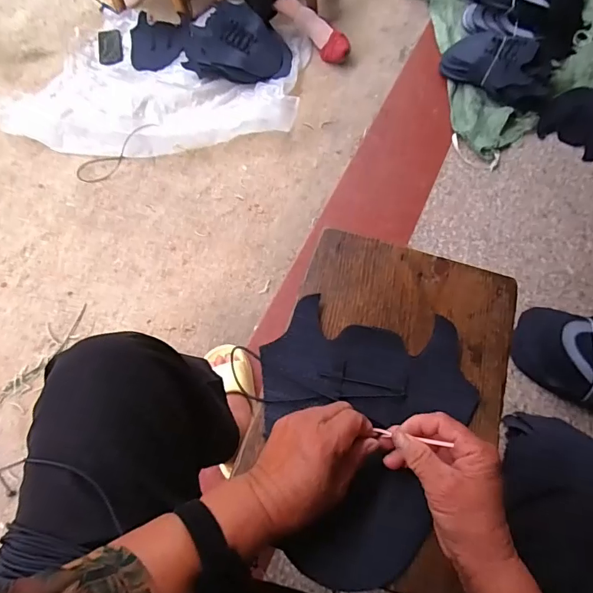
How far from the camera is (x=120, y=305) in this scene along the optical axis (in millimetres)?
979

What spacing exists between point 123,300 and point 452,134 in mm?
935

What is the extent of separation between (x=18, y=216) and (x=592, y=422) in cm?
138.9

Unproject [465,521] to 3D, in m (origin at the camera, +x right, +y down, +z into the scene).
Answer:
(0.120, 0.160, 0.308)

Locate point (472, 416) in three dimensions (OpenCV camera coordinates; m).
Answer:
(0.173, 0.118, 0.422)

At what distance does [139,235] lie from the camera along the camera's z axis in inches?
42.06

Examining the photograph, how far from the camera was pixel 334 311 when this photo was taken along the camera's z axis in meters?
0.469

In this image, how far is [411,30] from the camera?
1341 millimetres

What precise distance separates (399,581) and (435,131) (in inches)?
42.06

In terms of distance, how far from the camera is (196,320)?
937 mm

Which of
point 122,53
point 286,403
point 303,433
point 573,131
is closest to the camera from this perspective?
point 303,433

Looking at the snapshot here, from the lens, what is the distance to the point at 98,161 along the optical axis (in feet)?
3.894

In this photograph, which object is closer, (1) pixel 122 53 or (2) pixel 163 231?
(2) pixel 163 231

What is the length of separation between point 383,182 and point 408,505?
82.3 cm

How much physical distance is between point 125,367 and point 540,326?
0.791 meters

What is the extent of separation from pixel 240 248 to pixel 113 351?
63.5 cm

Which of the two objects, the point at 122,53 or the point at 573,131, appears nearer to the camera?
the point at 573,131

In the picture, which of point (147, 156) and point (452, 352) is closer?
point (452, 352)

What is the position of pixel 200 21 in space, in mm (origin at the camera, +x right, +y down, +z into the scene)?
(-305, -871, 1365)

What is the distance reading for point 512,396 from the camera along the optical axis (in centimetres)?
85.3

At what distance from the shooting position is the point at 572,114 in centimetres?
116.3

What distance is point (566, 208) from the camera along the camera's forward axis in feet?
3.457

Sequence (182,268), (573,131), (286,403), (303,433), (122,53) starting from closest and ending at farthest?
1. (303,433)
2. (286,403)
3. (182,268)
4. (573,131)
5. (122,53)
